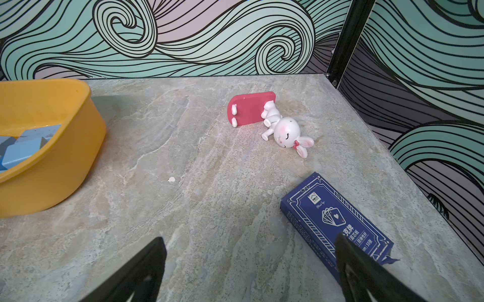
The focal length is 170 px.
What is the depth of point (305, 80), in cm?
40.3
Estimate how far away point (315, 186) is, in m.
0.200
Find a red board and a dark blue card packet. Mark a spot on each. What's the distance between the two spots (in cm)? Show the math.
Red board: at (250, 109), depth ~ 27.1 cm
Dark blue card packet: at (332, 217), depth ~ 17.6 cm
Offset in the image plane ~ 14.9 cm
Depth offset = 27.1 - 17.6 = 9.5 cm
Straight-line distance = sqrt(offset in the image plane**2 + depth offset**2) = sqrt(14.9**2 + 9.5**2) = 17.7 cm
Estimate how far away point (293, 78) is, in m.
0.408
